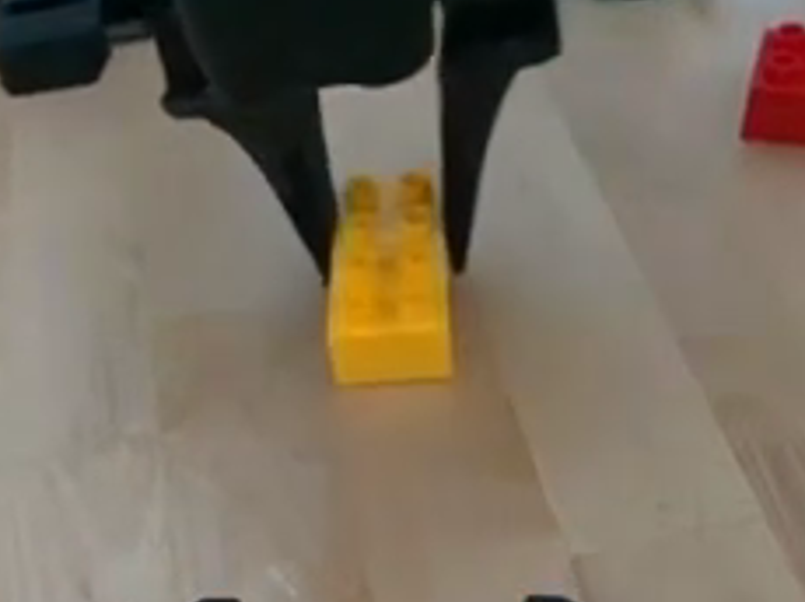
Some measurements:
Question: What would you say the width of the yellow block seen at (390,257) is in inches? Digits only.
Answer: 1.2

